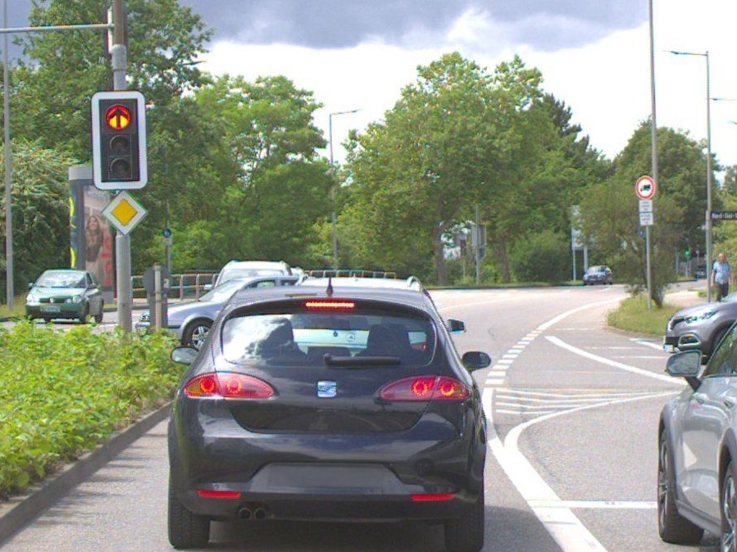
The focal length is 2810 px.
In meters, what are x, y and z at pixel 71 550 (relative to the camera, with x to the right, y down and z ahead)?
(-1.64, 1.51, 15.55)

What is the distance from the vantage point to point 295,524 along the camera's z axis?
47.6 ft

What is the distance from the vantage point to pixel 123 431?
21.4 meters

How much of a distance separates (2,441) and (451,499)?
14.0ft

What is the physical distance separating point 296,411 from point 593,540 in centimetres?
272

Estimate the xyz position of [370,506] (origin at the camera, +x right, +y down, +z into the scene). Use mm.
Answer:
(15, 1175, 14380)

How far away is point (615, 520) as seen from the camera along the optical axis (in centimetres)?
1802

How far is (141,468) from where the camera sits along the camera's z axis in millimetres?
21791

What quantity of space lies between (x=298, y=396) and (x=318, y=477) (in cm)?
43

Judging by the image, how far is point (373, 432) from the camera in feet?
47.7

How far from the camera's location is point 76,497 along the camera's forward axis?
60.1ft

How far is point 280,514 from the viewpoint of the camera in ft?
48.1

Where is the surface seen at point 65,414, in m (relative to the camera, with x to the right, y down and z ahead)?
(-2.16, 0.98, 19.96)

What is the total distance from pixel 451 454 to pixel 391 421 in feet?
1.16

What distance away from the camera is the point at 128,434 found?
21265 mm

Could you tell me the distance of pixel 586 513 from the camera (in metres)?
18.5
